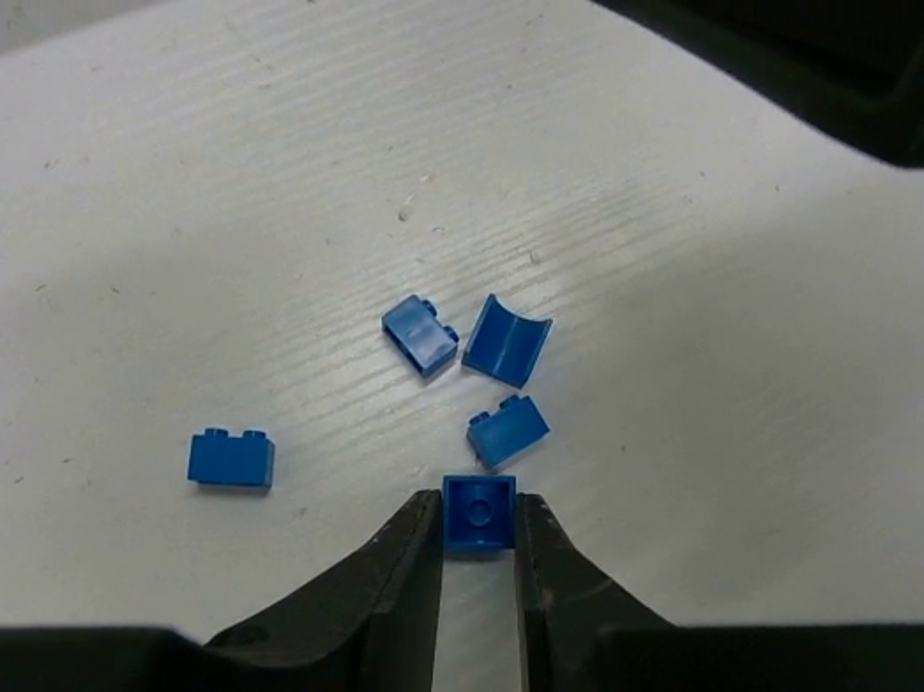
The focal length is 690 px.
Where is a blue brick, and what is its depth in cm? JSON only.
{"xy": [223, 459], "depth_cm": 14.6}
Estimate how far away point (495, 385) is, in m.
0.163
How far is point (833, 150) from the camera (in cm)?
18.9
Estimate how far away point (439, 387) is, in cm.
16.1
